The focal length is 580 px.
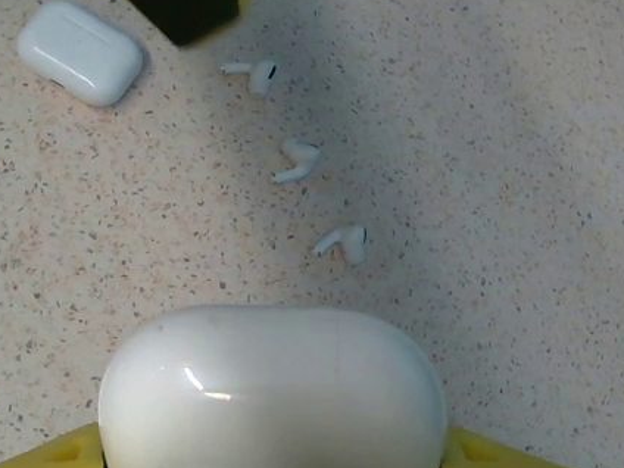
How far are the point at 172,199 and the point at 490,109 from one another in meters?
0.230

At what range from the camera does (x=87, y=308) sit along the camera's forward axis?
0.271 meters

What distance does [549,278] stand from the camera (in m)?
0.379

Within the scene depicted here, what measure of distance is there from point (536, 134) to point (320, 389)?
1.286 ft

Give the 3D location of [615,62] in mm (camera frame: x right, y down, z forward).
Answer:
(235, -133, 467)

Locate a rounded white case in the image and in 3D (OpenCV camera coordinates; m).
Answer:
[271, 431], at (-0.004, 0.022, 0.062)

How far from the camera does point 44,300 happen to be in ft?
0.868

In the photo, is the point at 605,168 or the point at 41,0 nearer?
the point at 41,0

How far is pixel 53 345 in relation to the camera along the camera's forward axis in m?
0.260

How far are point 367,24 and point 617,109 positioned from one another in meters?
0.208

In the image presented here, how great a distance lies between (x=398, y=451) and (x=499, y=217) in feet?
1.100

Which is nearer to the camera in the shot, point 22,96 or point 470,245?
point 22,96

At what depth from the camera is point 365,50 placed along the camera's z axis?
14.99 inches

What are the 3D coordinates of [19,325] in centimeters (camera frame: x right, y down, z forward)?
(-13.6, 4.3, 25.7)

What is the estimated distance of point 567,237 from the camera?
1.293ft

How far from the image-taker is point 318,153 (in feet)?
1.074

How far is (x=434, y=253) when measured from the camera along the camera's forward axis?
0.353 metres

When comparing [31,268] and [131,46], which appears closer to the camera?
[31,268]
